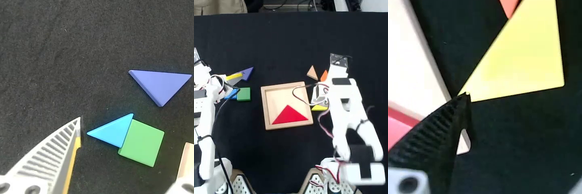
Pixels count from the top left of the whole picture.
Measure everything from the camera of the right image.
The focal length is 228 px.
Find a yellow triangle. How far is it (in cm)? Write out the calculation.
Location: (526, 52)
Opposite edges: (503, 28), (563, 69)
Apparent size = √((563 − 503)² + (69 − 28)²) = 73 px
Actual size ≈ 4.4 cm
Depth = focal length × actual size ÷ apparent size = 228 × 4.4 ÷ 73 = 13.7 cm
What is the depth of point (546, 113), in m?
0.152
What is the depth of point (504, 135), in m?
0.160
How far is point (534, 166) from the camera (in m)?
0.167
